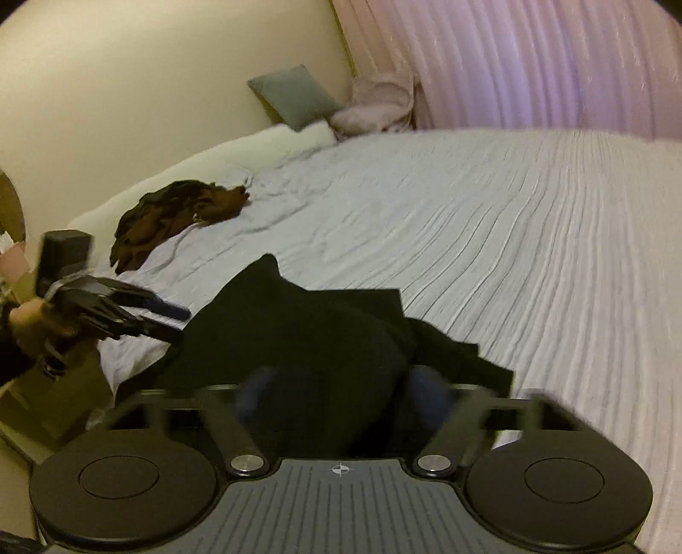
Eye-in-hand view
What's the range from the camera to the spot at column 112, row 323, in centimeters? around 23.8 centimeters
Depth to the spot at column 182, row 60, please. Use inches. around 43.3 inches
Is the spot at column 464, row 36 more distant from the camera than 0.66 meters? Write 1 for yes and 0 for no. 1
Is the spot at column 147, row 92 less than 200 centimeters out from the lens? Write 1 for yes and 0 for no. 1
